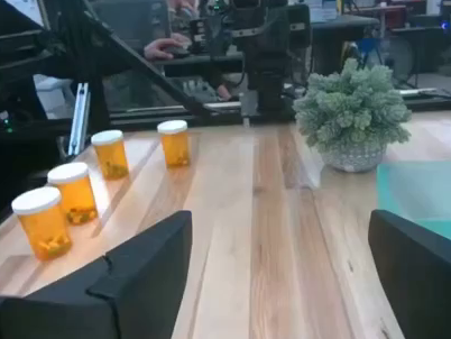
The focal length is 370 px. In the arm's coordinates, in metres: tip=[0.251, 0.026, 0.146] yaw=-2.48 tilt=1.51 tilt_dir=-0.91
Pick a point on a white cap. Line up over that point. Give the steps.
White cap: at (39, 199)
Where the gripper would land: below the picture
Offset right in the picture ≈ -0.223 m
Offset up in the picture ≈ 0.224 m
Picture right, in the arm's axes = (cos(yaw), sin(yaw)) = (cos(-2.48), sin(-2.48)) = (-0.789, -0.614)
Picture up, in the arm's axes = (-sin(yaw), cos(yaw)) = (0.614, -0.789)
Move = offset right · picture right + offset up · picture up = -0.223 · (-0.789, -0.614) + 0.224 · (0.614, -0.789) = (0.313, -0.040) m
Goal = tip + move = (0.251, 0.026) + (0.313, -0.040) = (0.564, -0.014) m
Length of the move = √(0.313² + (-0.040)²) = 0.316 m
Lined up before the move (within 0.02 m)? 0.316 ≥ 0.02, so no
